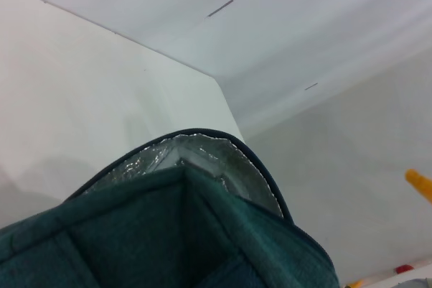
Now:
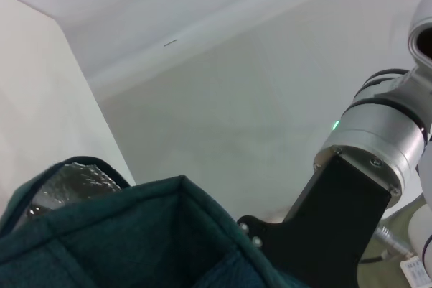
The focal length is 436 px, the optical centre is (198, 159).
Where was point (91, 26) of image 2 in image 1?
[241, 79]
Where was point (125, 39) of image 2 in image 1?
[270, 87]
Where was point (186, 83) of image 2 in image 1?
[326, 122]
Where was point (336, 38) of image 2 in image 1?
out of view
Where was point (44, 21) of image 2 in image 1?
[206, 80]
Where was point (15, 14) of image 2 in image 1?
[186, 78]
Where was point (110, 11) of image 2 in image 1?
[258, 65]
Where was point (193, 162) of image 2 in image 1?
[333, 200]
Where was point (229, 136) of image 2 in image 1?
[373, 175]
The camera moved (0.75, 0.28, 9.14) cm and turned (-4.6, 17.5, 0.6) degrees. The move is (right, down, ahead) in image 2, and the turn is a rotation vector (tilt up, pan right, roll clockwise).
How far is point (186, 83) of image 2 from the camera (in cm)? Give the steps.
Match in image 1: (326, 122)
Lens distortion: small
Without the rotation = (326, 122) rotated by (4.6, -17.5, -0.6) degrees = (189, 88)
Disparity in y = 88 - 83 = 5 px, too small to triangulate
Depth: about 156.1 cm
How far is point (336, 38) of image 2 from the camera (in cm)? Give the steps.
Match in image 1: out of view, so can't triangulate
Depth: about 150.3 cm
